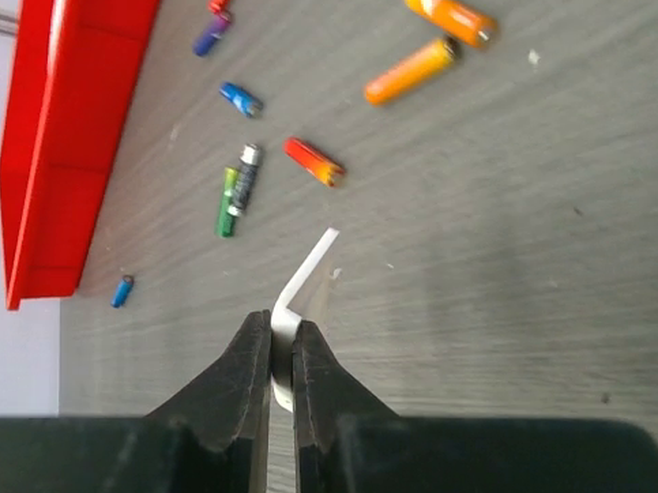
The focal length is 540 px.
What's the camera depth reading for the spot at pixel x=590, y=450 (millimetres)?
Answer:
34 mm
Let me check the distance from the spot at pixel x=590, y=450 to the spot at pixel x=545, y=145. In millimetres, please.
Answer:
154 mm
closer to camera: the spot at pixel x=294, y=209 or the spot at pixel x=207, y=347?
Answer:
The spot at pixel x=294, y=209
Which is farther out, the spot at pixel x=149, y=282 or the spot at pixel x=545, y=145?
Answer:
The spot at pixel x=149, y=282
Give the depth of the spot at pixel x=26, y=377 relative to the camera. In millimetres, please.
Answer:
743 mm
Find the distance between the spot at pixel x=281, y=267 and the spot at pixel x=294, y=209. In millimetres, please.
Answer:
32 mm
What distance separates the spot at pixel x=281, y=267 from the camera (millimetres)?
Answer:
284 mm
